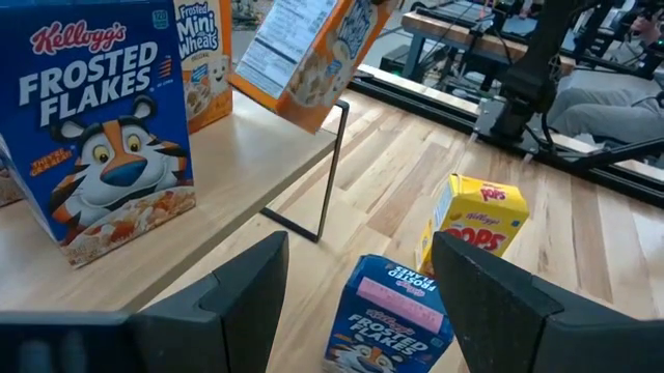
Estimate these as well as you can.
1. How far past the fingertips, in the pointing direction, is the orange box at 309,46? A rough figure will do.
12 cm
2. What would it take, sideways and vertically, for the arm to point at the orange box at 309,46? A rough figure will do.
3 cm left, 7 cm up
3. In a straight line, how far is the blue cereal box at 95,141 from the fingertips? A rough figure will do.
12 cm
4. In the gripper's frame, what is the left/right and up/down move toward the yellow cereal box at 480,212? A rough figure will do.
13 cm right, 8 cm down
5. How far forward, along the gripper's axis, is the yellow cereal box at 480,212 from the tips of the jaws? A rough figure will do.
20 cm
